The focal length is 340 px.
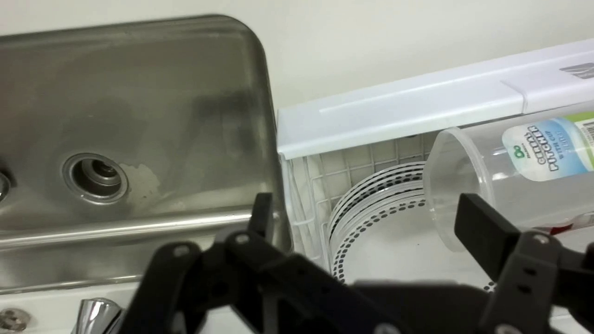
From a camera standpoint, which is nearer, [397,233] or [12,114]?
[397,233]

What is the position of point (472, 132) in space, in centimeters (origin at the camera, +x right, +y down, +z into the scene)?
(16.5, -3.4, 32.5)

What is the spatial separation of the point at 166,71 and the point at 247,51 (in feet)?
0.446

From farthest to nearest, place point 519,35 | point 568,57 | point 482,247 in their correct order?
point 519,35, point 568,57, point 482,247

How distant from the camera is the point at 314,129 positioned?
335 mm

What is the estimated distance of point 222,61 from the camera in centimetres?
54.0

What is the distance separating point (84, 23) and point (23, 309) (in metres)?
0.522

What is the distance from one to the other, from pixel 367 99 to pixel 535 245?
30.6 centimetres

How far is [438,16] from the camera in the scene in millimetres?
471

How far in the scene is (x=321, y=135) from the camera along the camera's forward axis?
318 mm

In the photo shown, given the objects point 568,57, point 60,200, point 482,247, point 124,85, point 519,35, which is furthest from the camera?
point 60,200

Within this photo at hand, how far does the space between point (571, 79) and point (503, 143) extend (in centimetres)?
13.3

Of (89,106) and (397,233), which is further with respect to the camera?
(89,106)

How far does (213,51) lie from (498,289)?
526mm

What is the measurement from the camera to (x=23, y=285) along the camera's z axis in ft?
2.079

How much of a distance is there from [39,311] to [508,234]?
2.583 ft

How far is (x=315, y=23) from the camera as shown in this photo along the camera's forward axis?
1.563 ft

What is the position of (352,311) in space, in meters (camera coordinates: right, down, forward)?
(0.012, 0.032, 0.074)

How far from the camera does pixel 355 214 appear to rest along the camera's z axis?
0.485m

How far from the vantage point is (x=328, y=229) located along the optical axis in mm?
530

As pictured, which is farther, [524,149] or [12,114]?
[12,114]

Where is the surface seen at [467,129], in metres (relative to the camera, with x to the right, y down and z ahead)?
(0.165, -0.038, 0.334)

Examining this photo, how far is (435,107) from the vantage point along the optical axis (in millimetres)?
348
